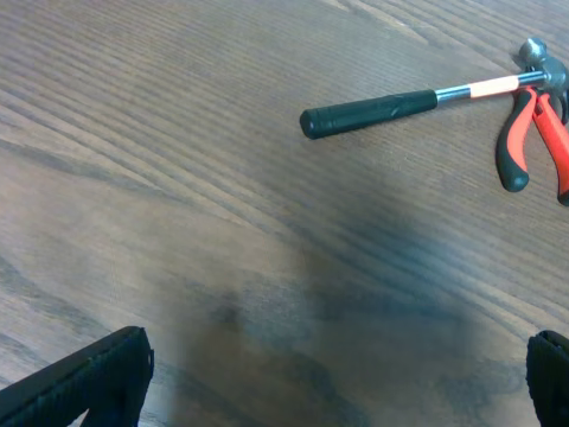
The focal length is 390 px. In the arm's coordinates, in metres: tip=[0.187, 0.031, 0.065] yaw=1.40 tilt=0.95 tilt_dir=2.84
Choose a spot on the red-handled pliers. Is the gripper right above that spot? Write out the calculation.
Red-handled pliers: at (534, 107)
Spot straight below the gripper: (306, 377)
Error right in the image ≈ 0.139 m
Error up in the image ≈ 0.164 m
Image right, in the arm's axes = (cos(yaw), sin(yaw)) = (cos(1.40), sin(1.40)) = (0.170, 0.985)
Image up, in the arm's axes = (-sin(yaw), cos(yaw)) = (-0.985, 0.170)
Move = error right × image right + error up × image up = 0.139 × (0.170, 0.985) + 0.164 × (-0.985, 0.170) = (-0.138, 0.165) m
New position = tip + move = (0.187, 0.031) + (-0.138, 0.165) = (0.049, 0.196) m
Length of the move = √((-0.138)² + 0.165²) = 0.215 m
Lined up (within 0.02 m)? 0.215 ≥ 0.02, so no
